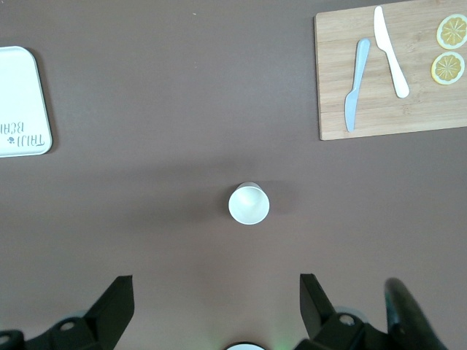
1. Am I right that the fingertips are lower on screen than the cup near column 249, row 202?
Yes
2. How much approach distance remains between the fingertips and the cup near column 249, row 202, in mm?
397 mm
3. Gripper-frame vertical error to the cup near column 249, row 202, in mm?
38 mm down
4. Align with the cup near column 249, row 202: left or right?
Right
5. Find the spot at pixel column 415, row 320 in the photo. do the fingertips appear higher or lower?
Higher
